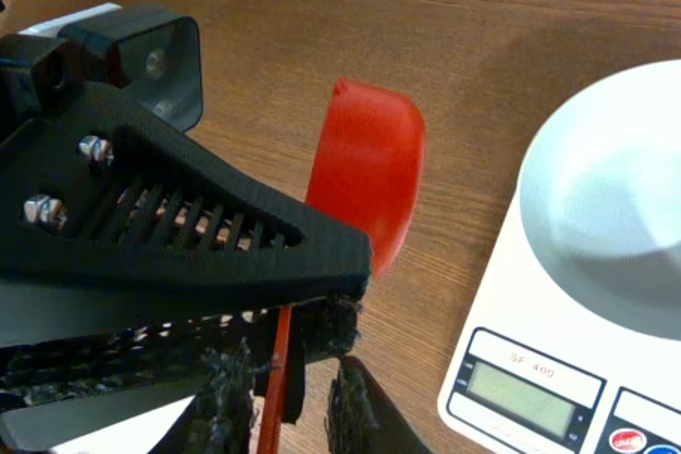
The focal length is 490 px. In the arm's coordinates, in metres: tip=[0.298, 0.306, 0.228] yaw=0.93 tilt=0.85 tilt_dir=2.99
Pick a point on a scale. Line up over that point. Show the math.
Scale: pixel (616, 368)
Spot straight below the gripper: (478, 358)
Error right in the picture ~ 0.067 m
Error up in the picture ~ -0.004 m
Picture right, in the arm's axes = (cos(yaw), sin(yaw)) = (cos(0.93), sin(0.93)) = (0.598, 0.802)
Picture up, in the arm's axes = (-sin(yaw), cos(yaw)) = (-0.802, 0.598)
Move = error right * picture right + error up * picture up = 0.067 * (0.598, 0.802) + (-0.004) * (-0.802, 0.598) = (0.043, 0.051) m
New position = tip + move = (0.298, 0.306) + (0.043, 0.051) = (0.341, 0.357) m
Distance to move = sqrt(0.043**2 + 0.051**2) = 0.067 m
Lined up to begin with (within 0.02 m)? 0.067 >= 0.02, so no
